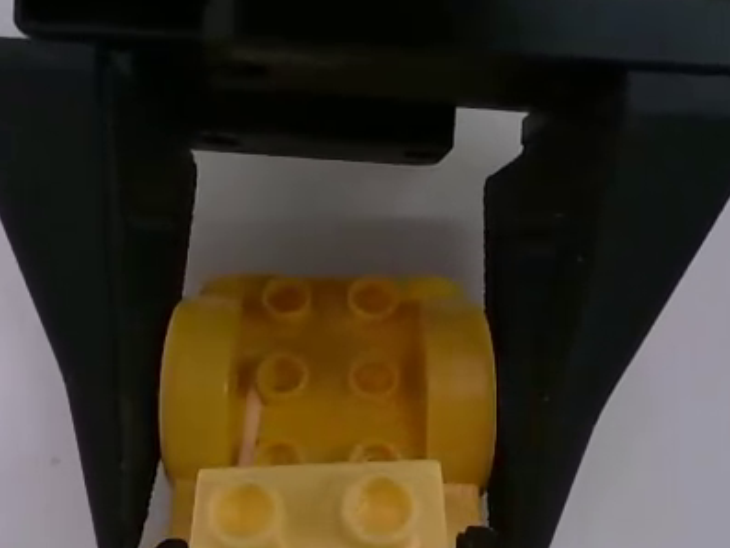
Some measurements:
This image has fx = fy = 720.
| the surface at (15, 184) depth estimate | 90 millimeters. |
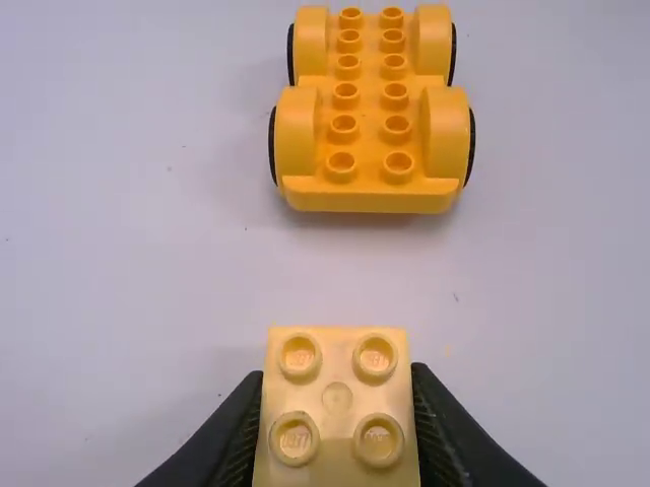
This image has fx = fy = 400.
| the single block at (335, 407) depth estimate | 82 millimeters. |
